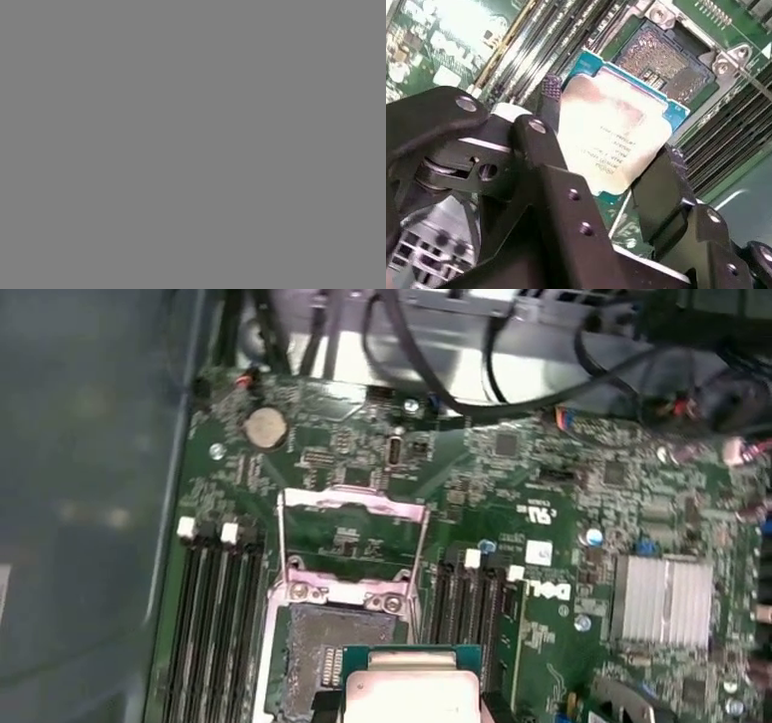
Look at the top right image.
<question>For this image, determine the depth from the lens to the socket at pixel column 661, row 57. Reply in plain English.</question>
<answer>Along the camera's viewing axis, the socket at pixel column 661, row 57 is 8.6in out.</answer>
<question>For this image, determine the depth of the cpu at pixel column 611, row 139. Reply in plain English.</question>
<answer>Along the camera's viewing axis, the cpu at pixel column 611, row 139 is 5.7in out.</answer>
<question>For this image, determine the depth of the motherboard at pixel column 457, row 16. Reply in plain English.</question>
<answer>Along the camera's viewing axis, the motherboard at pixel column 457, row 16 is 8.5in out.</answer>
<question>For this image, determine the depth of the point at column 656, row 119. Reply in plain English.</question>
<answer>Along the camera's viewing axis, the point at column 656, row 119 is 5.6in out.</answer>
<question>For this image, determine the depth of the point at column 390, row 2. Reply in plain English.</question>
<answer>Along the camera's viewing axis, the point at column 390, row 2 is 8.1in out.</answer>
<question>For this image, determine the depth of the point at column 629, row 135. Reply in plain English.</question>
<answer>Along the camera's viewing axis, the point at column 629, row 135 is 5.7in out.</answer>
